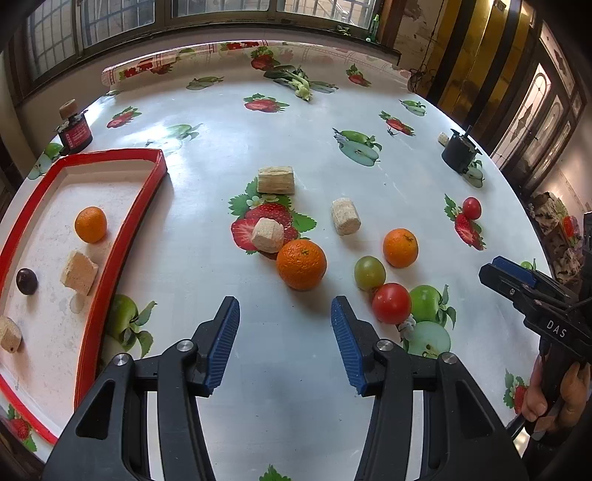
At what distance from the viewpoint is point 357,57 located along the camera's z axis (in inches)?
18.06

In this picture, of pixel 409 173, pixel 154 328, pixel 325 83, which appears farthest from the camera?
pixel 325 83

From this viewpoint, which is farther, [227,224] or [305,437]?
[227,224]

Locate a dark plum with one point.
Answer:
(26,281)

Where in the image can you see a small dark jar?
(75,132)

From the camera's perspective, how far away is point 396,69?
19.30 inches

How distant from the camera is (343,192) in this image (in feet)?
0.773

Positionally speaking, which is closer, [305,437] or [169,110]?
[305,437]

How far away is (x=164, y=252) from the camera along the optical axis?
173 millimetres

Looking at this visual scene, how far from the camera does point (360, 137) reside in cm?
31.0

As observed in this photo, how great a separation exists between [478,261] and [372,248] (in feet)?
0.545

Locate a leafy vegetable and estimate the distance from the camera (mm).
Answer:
(296, 82), 371 mm

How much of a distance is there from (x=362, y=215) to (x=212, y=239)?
0.145m

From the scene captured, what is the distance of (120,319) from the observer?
136 millimetres

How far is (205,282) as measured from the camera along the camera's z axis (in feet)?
0.540

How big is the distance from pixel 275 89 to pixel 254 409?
496mm

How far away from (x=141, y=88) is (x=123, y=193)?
414 mm

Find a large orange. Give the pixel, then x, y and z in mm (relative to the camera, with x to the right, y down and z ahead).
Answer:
(302,263), at (12, 14, 151)

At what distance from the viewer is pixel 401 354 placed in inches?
2.72

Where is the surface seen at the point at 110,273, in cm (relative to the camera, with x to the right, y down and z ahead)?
(-13.0, 2.3, 13.3)

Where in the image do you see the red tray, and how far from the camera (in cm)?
(122, 229), 14.7 cm

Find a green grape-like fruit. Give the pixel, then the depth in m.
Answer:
(369, 273), 0.163 m

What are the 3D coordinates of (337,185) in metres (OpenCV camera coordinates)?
(0.058, -0.063, 0.240)
